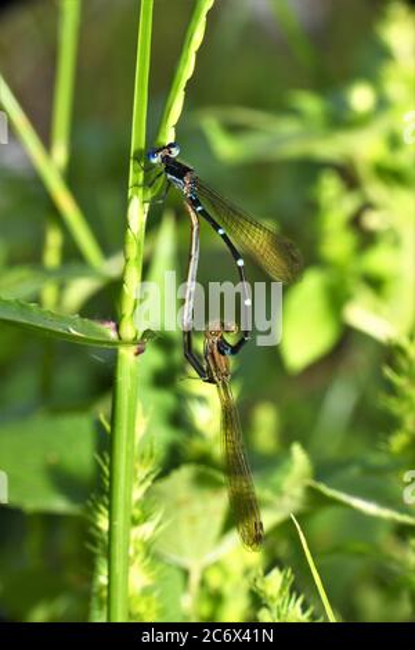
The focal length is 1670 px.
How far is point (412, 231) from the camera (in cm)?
27.0
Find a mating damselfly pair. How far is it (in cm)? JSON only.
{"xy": [215, 336], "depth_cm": 19.4}
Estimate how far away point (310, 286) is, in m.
0.264
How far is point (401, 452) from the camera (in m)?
0.206
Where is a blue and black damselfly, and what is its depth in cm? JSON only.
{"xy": [228, 231], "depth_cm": 22.4}
